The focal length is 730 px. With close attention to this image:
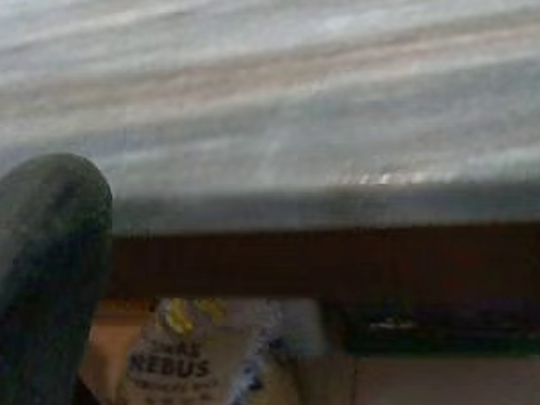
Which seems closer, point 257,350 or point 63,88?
point 63,88

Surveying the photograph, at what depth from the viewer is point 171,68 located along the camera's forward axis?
25.8 cm

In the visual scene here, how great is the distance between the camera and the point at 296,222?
0.202m

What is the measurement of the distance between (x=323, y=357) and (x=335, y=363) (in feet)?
0.070

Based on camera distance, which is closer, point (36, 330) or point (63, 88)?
point (36, 330)

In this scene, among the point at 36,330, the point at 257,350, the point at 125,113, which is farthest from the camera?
the point at 257,350

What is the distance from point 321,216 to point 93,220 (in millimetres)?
111

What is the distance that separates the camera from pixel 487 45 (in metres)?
0.218

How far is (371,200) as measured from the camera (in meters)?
0.192

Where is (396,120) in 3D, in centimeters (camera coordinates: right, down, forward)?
(3.6, -2.3, 20.3)

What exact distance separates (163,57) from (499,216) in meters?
0.140

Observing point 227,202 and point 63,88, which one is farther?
point 63,88

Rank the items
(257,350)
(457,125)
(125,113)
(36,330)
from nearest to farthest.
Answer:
1. (36,330)
2. (457,125)
3. (125,113)
4. (257,350)

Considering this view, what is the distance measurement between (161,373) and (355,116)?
0.766 metres

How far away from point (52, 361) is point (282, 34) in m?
0.192

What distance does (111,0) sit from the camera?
32.1 cm

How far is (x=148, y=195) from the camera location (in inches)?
8.30

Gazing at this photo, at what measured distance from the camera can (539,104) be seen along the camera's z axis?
192 millimetres

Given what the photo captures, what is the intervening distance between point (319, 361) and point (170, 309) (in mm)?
264

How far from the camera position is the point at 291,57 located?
242mm

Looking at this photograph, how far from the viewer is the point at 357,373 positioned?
996 mm

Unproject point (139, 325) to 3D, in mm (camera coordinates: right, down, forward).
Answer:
(-166, 157, 951)

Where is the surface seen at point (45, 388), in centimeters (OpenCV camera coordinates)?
(-2.4, 2.0, 8.0)
